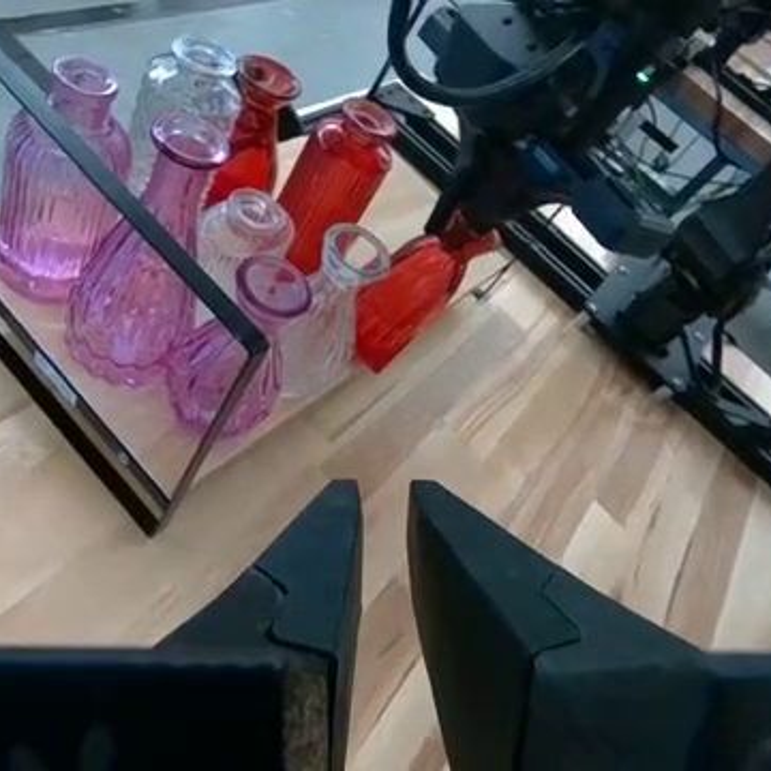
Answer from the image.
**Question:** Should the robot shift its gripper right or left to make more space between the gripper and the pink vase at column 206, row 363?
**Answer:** right

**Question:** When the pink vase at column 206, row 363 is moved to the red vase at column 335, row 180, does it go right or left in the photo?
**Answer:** right

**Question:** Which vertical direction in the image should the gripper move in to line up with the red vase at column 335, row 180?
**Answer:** up

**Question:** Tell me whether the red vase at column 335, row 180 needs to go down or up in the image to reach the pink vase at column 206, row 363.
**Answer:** down

